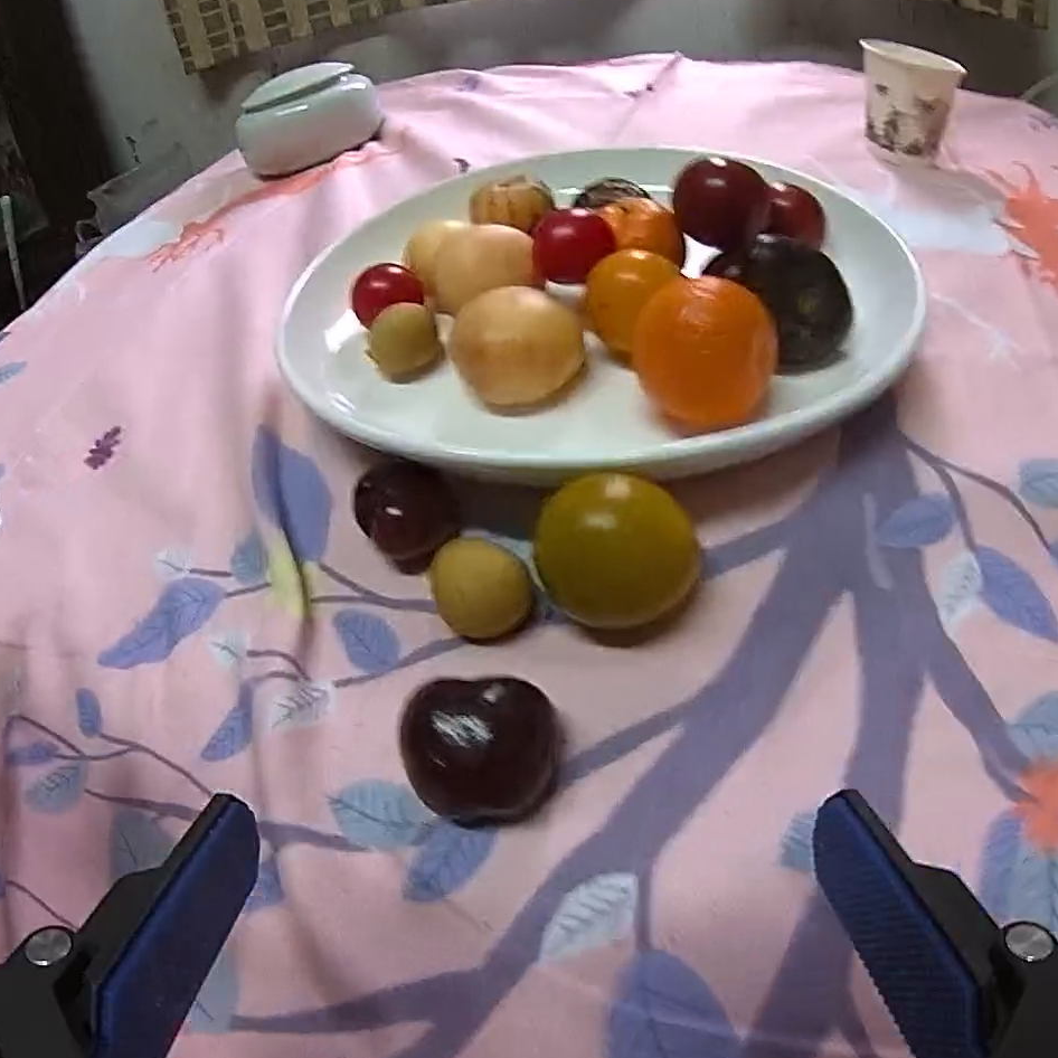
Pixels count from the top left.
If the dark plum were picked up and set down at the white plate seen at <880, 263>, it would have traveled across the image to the right.
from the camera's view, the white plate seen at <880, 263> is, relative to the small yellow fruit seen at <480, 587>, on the right.
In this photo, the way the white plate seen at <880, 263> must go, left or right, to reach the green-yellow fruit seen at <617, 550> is left.
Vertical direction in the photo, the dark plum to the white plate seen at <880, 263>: up.
